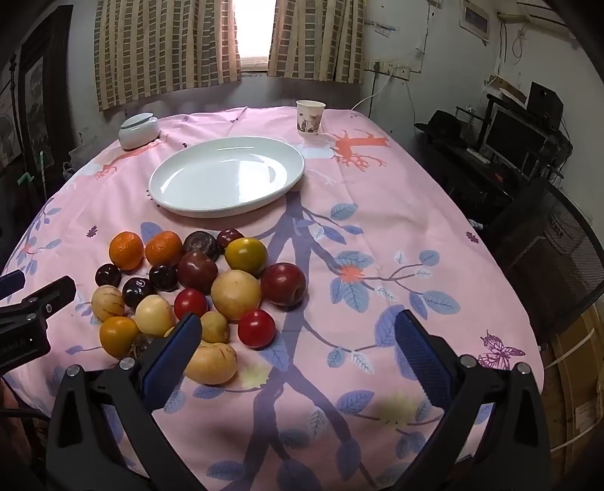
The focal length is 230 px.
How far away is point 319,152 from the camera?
1.476ft

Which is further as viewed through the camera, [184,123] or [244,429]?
[184,123]

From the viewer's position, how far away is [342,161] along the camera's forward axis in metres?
0.422

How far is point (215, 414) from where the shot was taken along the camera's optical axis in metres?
0.124

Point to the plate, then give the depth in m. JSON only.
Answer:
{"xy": [227, 178], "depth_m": 0.364}

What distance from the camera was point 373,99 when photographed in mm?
1066

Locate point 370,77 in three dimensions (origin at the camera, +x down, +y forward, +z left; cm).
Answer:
(-92.8, 98.5, -39.5)

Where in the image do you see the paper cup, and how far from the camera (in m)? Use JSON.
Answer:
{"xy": [310, 117], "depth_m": 0.499}

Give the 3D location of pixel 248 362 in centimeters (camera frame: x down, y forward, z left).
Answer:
(9.5, 17.0, 4.1)

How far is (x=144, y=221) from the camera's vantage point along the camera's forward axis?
0.287m

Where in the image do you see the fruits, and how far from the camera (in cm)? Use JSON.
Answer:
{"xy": [235, 295], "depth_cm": 18.6}

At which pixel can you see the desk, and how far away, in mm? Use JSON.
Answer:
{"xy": [434, 212], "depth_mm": 315}

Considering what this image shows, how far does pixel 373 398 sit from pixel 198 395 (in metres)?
0.131

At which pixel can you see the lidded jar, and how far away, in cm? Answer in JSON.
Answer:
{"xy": [139, 131], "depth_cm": 48.5}

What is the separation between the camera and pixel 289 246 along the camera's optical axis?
0.265 m

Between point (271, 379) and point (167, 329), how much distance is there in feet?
0.318

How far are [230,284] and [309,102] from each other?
1.736 ft

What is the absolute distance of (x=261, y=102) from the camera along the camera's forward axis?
42.62 inches

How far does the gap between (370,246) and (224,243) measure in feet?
0.553

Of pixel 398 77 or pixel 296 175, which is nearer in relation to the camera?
pixel 296 175

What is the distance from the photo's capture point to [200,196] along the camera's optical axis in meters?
0.323

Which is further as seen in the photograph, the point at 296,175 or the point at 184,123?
the point at 184,123
